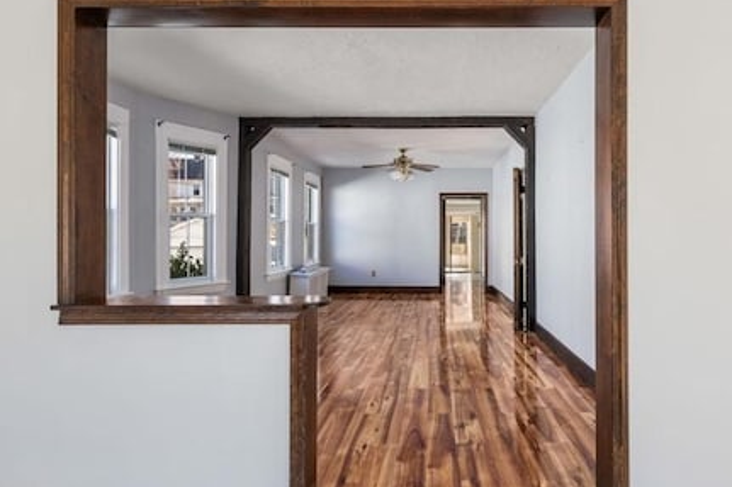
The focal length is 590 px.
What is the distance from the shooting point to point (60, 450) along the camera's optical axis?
2.32 metres

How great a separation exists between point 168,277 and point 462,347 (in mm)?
2904

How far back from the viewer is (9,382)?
2.35 meters

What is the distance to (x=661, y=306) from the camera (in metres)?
2.10

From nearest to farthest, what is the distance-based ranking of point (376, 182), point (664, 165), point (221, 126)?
point (664, 165), point (221, 126), point (376, 182)

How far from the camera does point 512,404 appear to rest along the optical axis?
12.8 feet

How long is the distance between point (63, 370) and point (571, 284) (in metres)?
3.71

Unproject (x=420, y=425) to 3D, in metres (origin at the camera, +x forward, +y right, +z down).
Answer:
(3.52, 0.34, 1.09)

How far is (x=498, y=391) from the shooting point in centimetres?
422

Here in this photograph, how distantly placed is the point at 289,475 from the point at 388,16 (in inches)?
70.6

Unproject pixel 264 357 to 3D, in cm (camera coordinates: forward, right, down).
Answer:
(225, -37, 42)

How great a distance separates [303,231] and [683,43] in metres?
7.87

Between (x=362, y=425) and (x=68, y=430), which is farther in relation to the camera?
(x=362, y=425)

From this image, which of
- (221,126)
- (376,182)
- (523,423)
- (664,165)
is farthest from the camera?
(376,182)

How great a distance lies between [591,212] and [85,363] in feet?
10.8

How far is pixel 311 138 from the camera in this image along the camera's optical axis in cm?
791

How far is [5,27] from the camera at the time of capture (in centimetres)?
232

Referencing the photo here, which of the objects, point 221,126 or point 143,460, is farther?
point 221,126

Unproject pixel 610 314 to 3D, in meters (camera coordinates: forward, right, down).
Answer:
(2.13, 0.92, 0.27)

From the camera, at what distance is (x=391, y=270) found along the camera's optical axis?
37.4 feet

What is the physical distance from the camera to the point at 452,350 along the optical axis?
5.75 m

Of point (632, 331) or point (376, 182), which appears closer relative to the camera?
point (632, 331)

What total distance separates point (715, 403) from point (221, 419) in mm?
1848
